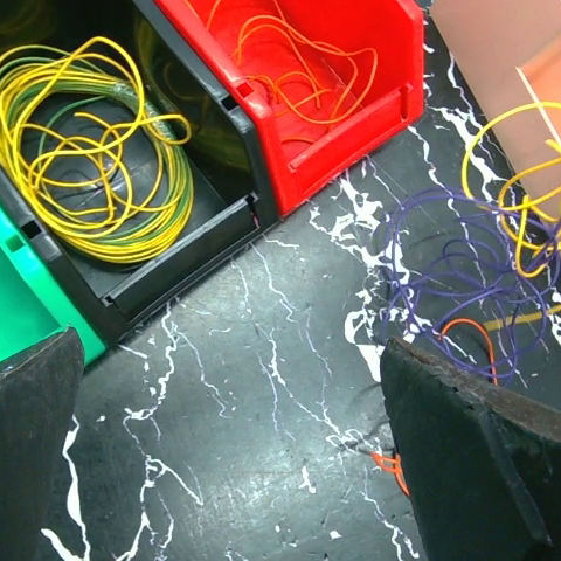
Suppose the picture is rotated 270 degrees counterclockwise. Is the red bin at (366, 43) then in the bottom or top half? -> bottom
If you kept only the pixel columns with index below width / 2, would the part of the red bin at (366, 43) still be visible? -> no
